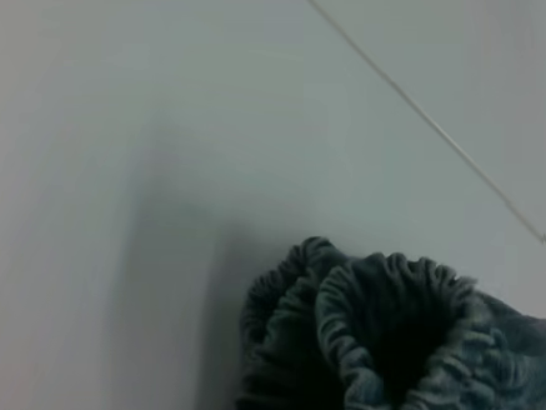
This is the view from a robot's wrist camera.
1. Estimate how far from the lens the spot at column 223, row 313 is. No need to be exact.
22 cm
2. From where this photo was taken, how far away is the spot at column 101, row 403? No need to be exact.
18 cm
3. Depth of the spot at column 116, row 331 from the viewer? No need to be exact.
19 cm
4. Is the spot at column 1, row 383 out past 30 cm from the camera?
No
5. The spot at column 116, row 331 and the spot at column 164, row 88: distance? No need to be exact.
9 cm
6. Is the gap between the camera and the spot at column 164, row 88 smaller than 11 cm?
No
